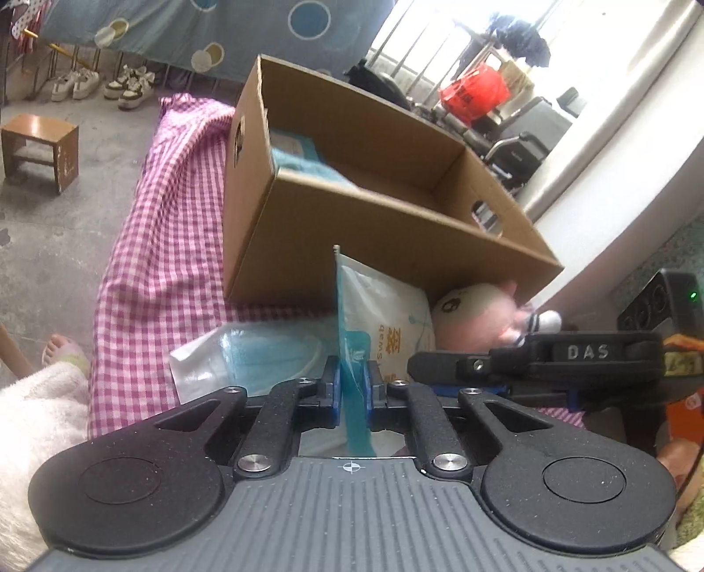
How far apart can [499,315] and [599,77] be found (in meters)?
1.939

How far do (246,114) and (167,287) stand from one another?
16.6 centimetres

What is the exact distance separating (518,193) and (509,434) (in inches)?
55.36

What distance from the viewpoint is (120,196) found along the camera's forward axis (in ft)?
2.548

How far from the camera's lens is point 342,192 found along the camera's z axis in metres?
0.180

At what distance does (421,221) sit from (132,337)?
205mm

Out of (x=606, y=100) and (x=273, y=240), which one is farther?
(x=606, y=100)

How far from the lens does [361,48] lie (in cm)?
134.5

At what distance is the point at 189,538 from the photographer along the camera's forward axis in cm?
3.6

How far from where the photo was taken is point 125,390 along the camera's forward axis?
0.153 m

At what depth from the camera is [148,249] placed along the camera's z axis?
0.202 meters

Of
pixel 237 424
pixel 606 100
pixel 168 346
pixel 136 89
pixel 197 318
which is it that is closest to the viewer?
pixel 237 424

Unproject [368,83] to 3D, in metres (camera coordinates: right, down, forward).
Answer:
(0.058, -0.825, 1.137)

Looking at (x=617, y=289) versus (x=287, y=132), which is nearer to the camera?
(x=287, y=132)

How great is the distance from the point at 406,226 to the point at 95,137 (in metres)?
1.286

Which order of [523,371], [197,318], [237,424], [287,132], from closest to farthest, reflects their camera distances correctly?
[237,424]
[523,371]
[197,318]
[287,132]

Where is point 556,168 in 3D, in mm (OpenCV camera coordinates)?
(748, -452, 996)

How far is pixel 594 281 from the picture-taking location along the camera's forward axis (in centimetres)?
100.2

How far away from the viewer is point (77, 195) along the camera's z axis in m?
0.685

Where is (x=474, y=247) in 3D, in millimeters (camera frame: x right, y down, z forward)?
(98, -35, 257)

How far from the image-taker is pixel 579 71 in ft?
4.170

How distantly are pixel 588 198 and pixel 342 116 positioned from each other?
3.117 feet

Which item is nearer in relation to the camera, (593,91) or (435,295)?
(435,295)
